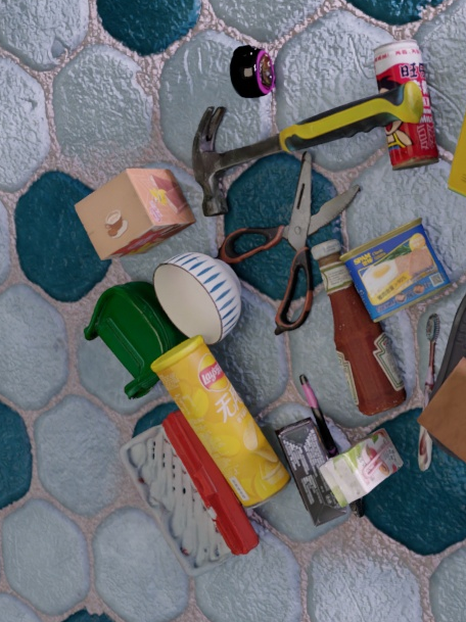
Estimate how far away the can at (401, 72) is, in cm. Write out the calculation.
Opposite edges: (395, 41), (416, 167)
True size parallel to the image plane ~ 14.0 cm
Size in pixels = sqrt((416 - 395)**2 + (167 - 41)**2) = 128 px
Focal length ~ 940 px
Distance from the camera = focal length * true size / size in pixels = 940 * 14.0 / 128 = 102.8 cm
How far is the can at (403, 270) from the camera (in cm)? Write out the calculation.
Opposite edges: (357, 289), (436, 251)
True size parallel to the image plane ~ 9.8 cm
Size in pixels = sqrt((436 - 357)**2 + (289 - 251)**2) = 88 px
Distance from the camera = focal length * true size / size in pixels = 940 * 9.8 / 88 = 104.7 cm
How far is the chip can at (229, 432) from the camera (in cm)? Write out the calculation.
Opposite edges: (174, 346), (273, 496)
True size parallel to the image plane ~ 21.7 cm
Size in pixels = sqrt((273 - 174)**2 + (496 - 346)**2) = 180 px
Distance from the camera = focal length * true size / size in pixels = 940 * 21.7 / 180 = 113.3 cm
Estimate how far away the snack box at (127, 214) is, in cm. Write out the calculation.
Opposite edges: (87, 236), (180, 188)
True size parallel to the image plane ~ 12.9 cm
Size in pixels = sqrt((180 - 87)**2 + (236 - 188)**2) = 105 px
Distance from the camera = focal length * true size / size in pixels = 940 * 12.9 / 105 = 115.5 cm
